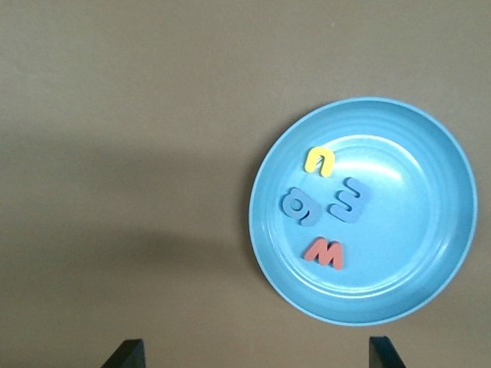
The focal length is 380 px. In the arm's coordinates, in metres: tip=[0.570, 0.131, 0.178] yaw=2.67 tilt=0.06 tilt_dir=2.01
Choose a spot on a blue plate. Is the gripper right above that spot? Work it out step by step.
Blue plate: pixel (357, 242)
Spot straight below the gripper: (259, 248)
Error right in the picture: about 0.089 m
Error up in the picture: about -0.003 m
Picture right, in the arm's axes = (cos(yaw), sin(yaw)) = (cos(2.67), sin(2.67)) = (-0.891, 0.454)
Picture up, in the arm's axes = (-sin(yaw), cos(yaw)) = (-0.454, -0.891)
Move = error right * picture right + error up * picture up = 0.089 * (-0.891, 0.454) + (-0.003) * (-0.454, -0.891) = (-0.078, 0.043) m
Target = tip + move = (0.570, 0.131) + (-0.078, 0.043) = (0.492, 0.174) m
Distance to move = sqrt((-0.078)^2 + 0.043^2) = 0.089 m
Lined up (within 0.02 m)? 0.089 >= 0.02, so no
